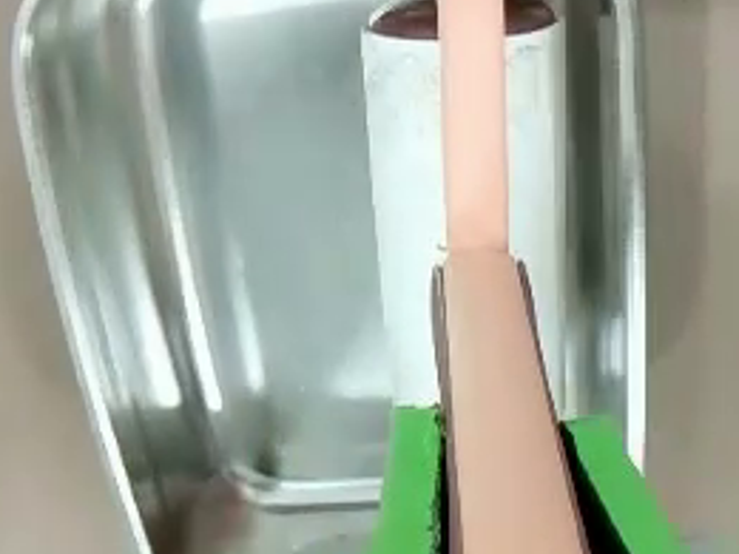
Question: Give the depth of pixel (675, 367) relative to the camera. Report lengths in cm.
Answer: It's roughly 28.3cm from the lens.

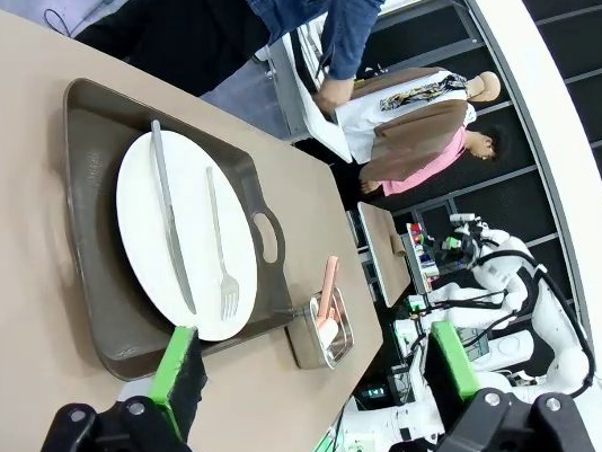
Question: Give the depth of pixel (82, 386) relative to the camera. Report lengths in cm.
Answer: It's roughly 28.1cm from the lens.

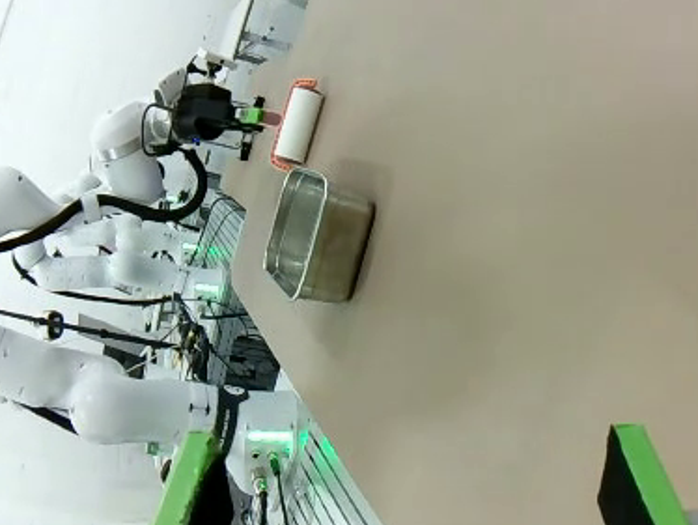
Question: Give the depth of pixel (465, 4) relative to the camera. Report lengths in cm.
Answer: It's roughly 57.1cm from the lens.

